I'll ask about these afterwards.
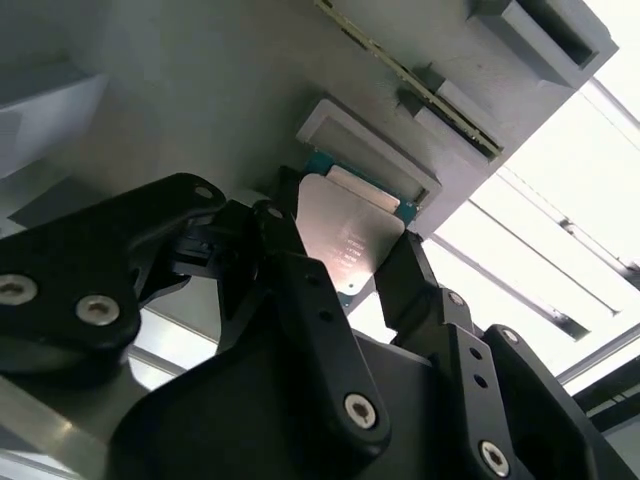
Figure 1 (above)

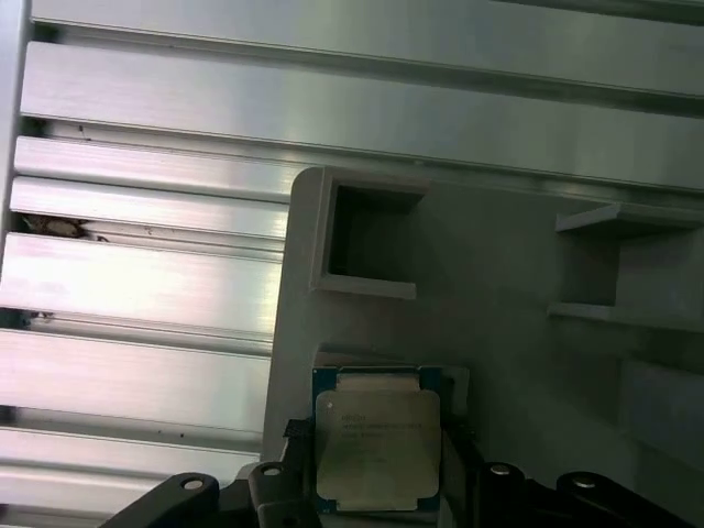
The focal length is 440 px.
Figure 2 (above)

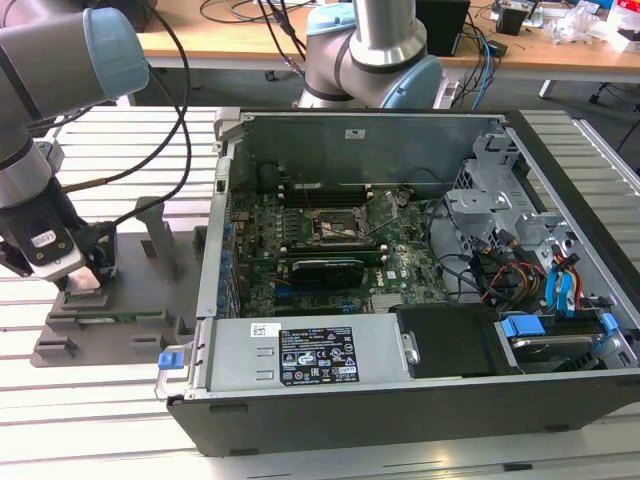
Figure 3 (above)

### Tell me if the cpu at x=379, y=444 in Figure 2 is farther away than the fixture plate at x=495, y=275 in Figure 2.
no

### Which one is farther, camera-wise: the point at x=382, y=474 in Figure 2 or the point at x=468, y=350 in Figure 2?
point at x=468, y=350 in Figure 2

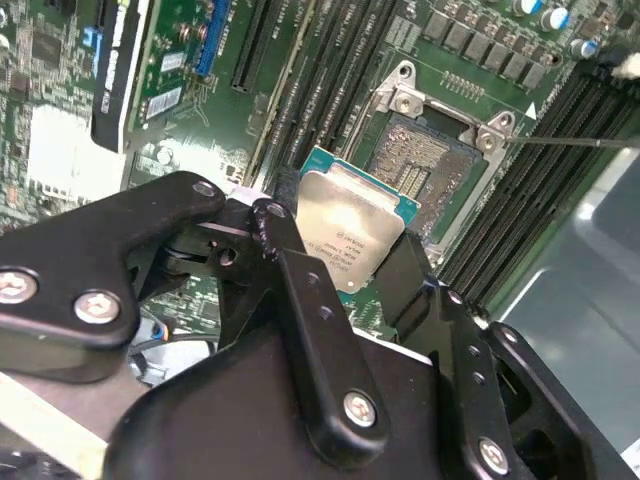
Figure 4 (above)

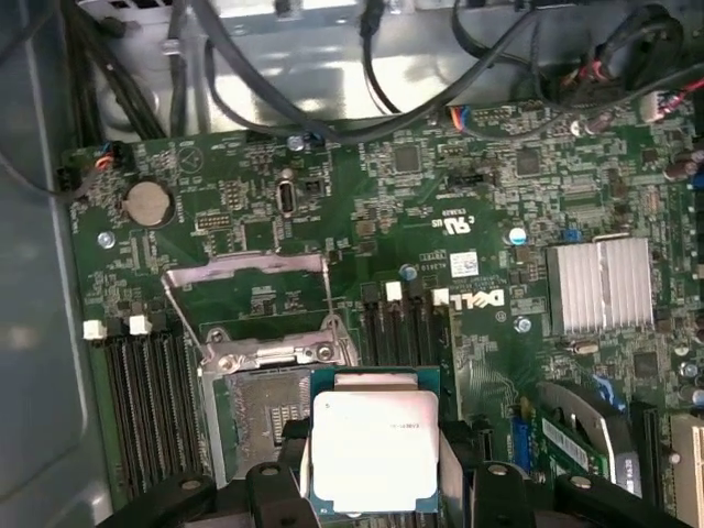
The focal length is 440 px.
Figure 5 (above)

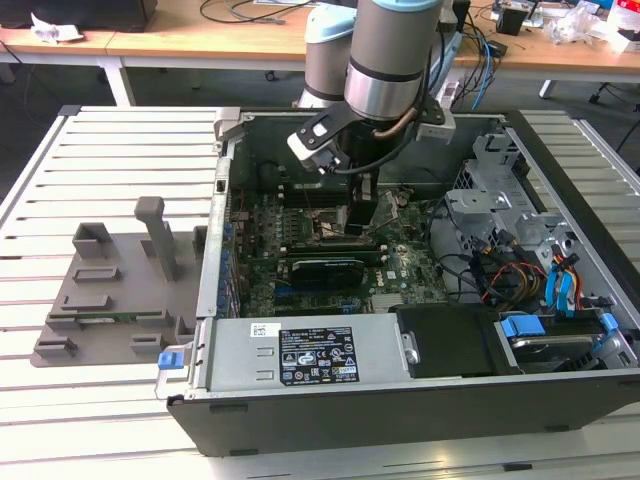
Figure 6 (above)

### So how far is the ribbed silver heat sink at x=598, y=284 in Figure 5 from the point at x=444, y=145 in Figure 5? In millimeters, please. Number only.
98

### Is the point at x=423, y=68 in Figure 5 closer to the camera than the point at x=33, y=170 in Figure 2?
no

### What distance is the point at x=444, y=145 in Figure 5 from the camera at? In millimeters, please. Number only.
210

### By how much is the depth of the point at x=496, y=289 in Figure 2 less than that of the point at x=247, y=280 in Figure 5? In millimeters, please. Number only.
39

